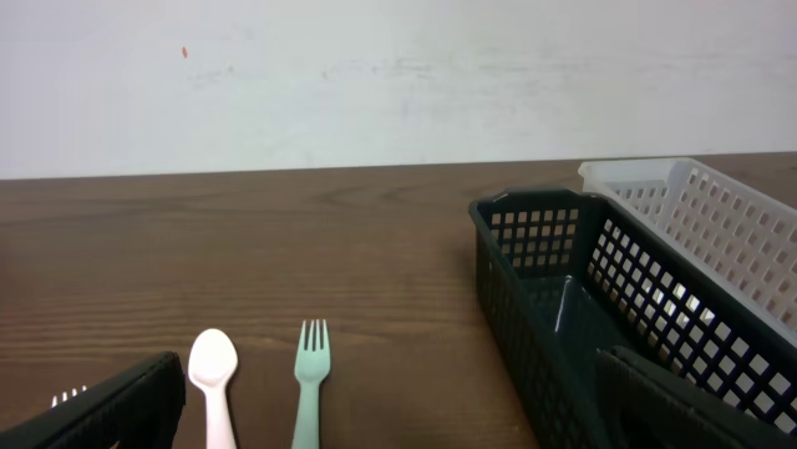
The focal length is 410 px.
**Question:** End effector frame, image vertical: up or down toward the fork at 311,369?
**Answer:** down

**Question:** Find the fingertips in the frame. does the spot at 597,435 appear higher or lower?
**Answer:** Lower

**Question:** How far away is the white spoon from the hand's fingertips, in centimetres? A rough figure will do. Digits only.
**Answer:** 25

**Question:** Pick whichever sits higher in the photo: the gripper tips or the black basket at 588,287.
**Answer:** The black basket at 588,287

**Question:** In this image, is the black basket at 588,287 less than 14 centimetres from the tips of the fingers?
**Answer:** No

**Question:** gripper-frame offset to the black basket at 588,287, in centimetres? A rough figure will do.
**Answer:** right 17, down 14, forward 23

